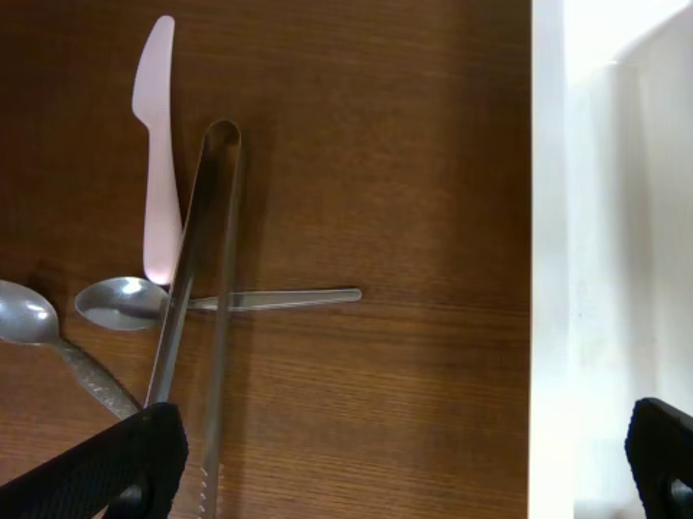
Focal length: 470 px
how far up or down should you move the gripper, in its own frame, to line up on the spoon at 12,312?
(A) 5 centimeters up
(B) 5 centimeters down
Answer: B
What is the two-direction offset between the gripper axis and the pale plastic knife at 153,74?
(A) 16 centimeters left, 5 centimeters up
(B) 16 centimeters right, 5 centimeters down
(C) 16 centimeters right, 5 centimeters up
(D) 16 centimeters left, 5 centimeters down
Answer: A
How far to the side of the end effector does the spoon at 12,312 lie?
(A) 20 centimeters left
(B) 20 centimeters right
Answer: A
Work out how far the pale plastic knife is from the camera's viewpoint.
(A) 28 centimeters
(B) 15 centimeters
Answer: A
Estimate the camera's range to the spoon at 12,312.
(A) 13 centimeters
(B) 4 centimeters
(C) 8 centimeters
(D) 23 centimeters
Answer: D
